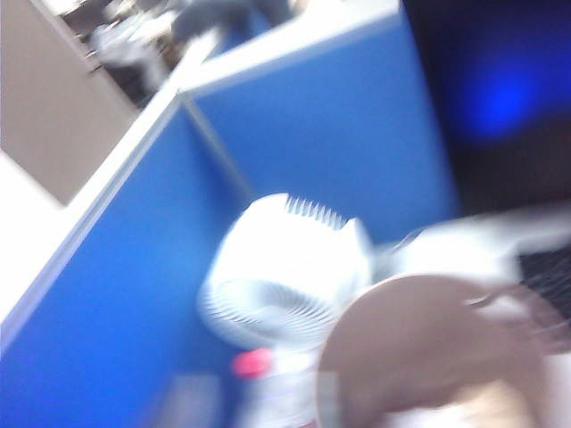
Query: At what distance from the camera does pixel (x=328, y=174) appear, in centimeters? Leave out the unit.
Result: 65.1
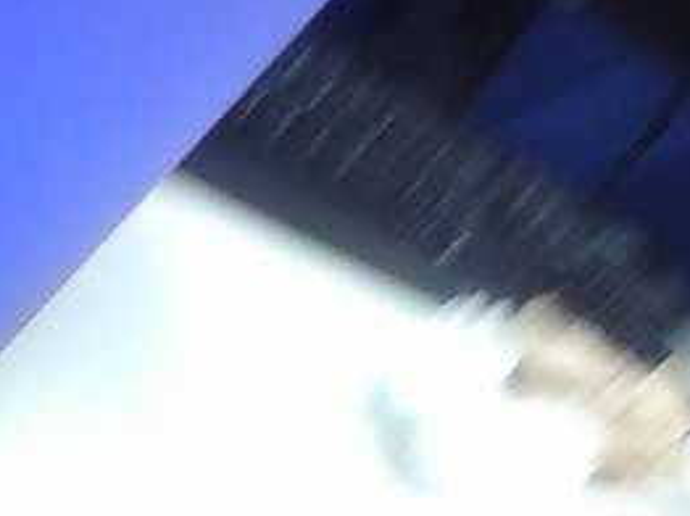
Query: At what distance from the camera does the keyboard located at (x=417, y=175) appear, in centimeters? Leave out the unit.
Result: 58.5
